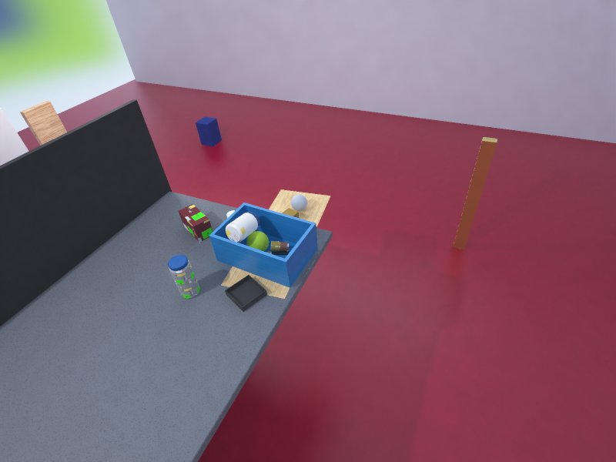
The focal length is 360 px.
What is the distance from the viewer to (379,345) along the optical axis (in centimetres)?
189.6

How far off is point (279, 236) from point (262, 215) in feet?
0.33

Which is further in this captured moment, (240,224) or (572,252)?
(572,252)

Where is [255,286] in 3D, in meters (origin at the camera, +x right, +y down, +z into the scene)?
(-0.172, 0.180, 1.170)

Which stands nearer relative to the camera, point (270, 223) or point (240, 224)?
point (240, 224)

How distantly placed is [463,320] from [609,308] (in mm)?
802

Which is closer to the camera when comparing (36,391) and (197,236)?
(36,391)

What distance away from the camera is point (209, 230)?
136.1cm

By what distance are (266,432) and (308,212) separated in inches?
39.73

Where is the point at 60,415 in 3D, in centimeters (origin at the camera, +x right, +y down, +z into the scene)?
(-62.0, 46.2, 89.8)

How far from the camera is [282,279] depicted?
115.1 centimetres

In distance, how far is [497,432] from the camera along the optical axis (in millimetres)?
1547

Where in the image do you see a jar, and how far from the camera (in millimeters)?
(242, 226), 1183 millimeters

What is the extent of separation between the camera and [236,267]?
124.4cm

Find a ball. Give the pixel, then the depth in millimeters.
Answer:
(299, 202), 1415 millimeters

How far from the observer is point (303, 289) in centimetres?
221.5

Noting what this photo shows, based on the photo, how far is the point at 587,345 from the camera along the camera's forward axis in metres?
1.82

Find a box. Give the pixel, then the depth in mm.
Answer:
[195,222], 1320 mm

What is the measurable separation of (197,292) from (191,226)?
0.29m

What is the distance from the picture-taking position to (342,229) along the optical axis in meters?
2.62
